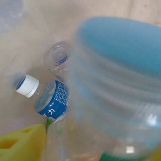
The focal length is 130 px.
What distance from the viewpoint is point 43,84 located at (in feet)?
0.703

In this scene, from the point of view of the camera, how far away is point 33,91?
204 millimetres

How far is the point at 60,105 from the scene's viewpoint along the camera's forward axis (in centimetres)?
19.4

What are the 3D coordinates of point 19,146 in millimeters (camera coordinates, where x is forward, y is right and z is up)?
(68, -30, -33)

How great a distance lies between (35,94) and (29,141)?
13.5 centimetres

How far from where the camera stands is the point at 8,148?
6.8 centimetres

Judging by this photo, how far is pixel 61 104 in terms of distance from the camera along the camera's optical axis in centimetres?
19.5

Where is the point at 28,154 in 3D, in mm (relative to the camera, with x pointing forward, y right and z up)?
(77, -30, -42)

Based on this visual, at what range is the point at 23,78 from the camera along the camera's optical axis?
201 mm

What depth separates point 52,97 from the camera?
19.3cm

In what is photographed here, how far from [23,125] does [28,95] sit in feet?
0.200

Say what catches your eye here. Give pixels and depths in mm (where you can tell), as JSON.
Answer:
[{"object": "blue-label bottle", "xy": [49, 97], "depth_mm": 196}, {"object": "blurred clear blue-topped bottle", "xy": [128, 84]}]

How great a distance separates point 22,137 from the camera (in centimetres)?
7.3
